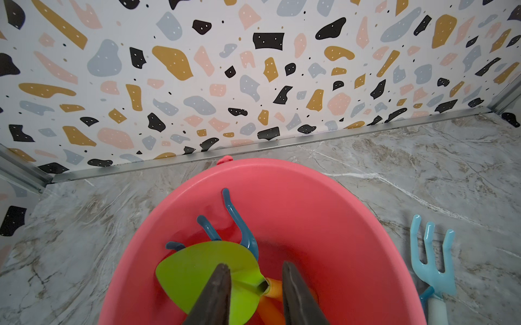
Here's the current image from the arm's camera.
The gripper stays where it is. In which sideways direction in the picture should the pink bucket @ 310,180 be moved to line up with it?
left
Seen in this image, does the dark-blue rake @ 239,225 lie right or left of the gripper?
left
